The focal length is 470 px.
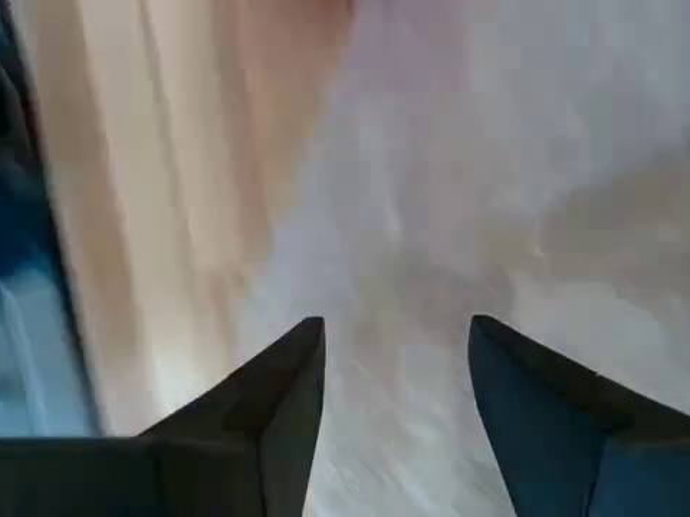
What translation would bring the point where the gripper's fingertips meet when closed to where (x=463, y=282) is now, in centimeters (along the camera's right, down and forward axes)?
(2.4, -1.2, 3.7)

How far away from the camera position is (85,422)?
0.828 ft

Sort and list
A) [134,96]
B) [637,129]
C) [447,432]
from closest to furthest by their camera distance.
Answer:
[637,129] < [447,432] < [134,96]

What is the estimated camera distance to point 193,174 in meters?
0.187

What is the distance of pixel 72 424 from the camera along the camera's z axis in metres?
0.259

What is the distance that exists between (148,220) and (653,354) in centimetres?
19.2

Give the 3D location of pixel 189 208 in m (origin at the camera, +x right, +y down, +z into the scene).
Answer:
(-0.063, -0.020, 0.191)

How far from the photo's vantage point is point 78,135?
21.5cm

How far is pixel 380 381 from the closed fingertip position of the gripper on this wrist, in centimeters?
6.1

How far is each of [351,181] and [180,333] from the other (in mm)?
107

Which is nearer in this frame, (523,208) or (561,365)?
(561,365)

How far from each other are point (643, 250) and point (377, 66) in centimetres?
9.4

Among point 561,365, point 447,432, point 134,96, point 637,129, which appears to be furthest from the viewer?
point 134,96

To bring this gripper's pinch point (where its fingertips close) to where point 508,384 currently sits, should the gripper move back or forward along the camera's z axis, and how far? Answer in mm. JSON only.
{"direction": "back", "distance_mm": 26}

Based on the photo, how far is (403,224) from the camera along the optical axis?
15.1 cm

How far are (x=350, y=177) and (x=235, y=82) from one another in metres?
0.058

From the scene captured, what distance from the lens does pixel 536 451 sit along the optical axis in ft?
0.240

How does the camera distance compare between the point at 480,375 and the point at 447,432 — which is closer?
the point at 480,375

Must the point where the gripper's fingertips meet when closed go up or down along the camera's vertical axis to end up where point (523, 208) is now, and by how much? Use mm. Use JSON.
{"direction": "up", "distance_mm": 33}

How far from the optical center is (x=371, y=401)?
0.168 metres

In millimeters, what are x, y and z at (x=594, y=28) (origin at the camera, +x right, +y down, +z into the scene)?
(66, -61, 120)

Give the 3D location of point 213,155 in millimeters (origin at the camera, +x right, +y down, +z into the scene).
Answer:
(-50, -40, 181)

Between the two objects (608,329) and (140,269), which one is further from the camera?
(140,269)

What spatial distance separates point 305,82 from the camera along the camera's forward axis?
158 millimetres

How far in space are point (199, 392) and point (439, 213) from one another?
135mm

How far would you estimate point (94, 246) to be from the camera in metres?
0.223

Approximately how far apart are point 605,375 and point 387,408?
7.2 centimetres
